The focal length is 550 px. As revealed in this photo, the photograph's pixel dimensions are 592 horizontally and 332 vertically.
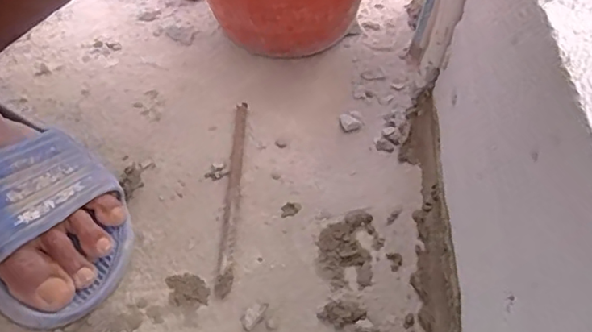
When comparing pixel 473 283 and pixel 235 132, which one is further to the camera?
pixel 235 132

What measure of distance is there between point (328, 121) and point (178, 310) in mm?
231

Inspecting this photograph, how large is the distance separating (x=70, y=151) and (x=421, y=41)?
348 millimetres

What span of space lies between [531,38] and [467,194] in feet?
0.40

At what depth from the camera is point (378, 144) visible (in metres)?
0.51

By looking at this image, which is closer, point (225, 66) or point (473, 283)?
point (473, 283)

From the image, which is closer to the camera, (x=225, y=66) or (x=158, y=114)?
(x=158, y=114)

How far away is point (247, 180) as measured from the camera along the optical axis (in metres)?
0.48

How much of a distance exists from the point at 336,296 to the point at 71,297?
0.18 m

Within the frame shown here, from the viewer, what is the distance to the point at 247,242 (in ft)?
1.42

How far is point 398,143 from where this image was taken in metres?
0.51

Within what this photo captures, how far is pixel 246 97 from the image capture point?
1.777ft

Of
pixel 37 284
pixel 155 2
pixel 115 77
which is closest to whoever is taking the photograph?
pixel 37 284

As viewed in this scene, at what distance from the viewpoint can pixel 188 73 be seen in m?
0.57

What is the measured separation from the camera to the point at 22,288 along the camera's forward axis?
37.0 centimetres

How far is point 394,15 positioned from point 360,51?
0.09m

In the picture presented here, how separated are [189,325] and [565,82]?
27.7cm

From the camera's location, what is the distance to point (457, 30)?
0.47 metres

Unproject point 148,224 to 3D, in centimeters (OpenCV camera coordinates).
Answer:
(-11.7, 4.6, 43.6)

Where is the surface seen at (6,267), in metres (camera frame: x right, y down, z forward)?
(-0.194, 0.069, 0.371)

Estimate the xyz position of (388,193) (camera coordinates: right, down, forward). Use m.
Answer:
(0.078, 0.024, 0.469)

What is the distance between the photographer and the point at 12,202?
380 millimetres

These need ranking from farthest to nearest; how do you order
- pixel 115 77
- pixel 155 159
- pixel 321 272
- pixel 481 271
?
pixel 115 77, pixel 155 159, pixel 321 272, pixel 481 271
